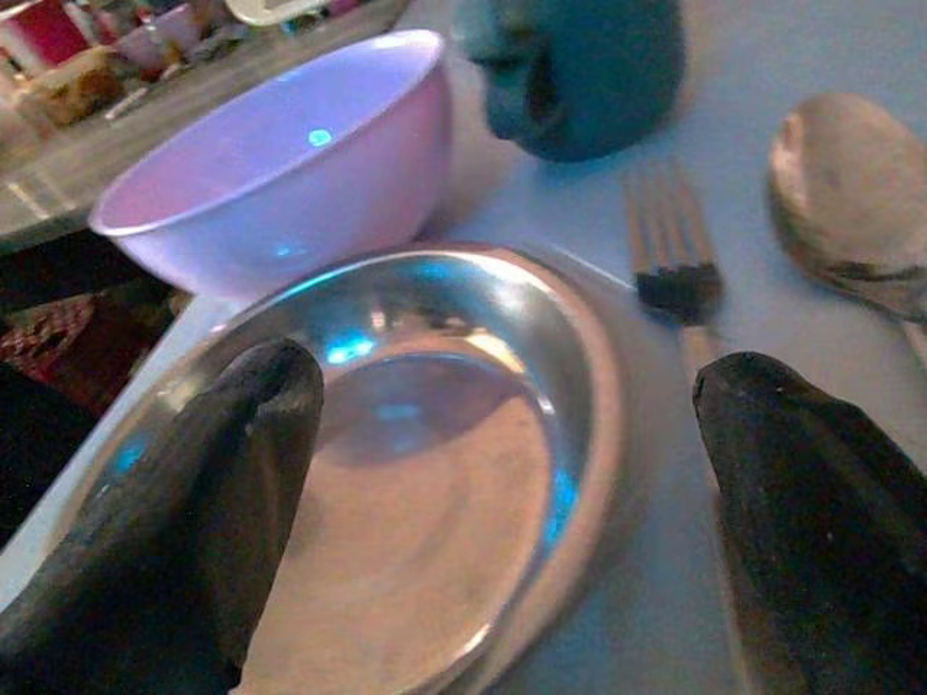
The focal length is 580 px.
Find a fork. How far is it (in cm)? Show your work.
Location: (677, 275)
Opposite edges: (636, 283), (715, 262)
Apparent size = √((715 − 636)² + (283 − 262)²) = 82 px
Physical size ≈ 2.1 cm
Distance = focal length × physical size / apparent size = 580 × 2.1 / 82 = 14.9 cm
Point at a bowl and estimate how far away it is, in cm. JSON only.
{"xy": [320, 167], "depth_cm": 16.5}
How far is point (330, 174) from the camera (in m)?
0.168
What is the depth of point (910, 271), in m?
0.125
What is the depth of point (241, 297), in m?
0.196
